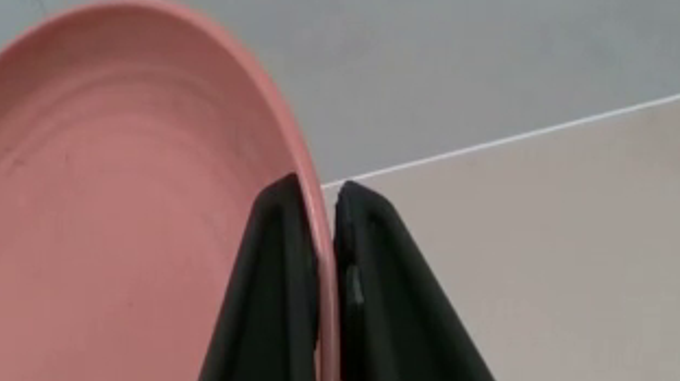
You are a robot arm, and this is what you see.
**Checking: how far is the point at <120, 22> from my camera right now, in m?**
The point at <120, 22> sits about 0.159 m away.

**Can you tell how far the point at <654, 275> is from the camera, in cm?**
Depth: 49.5 cm.

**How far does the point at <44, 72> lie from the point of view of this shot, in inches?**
Close to 6.7 in.

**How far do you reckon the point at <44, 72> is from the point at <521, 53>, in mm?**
Best guess: 575 mm.

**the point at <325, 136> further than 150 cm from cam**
no

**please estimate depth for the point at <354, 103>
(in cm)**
Somewhere near 74.1 cm.

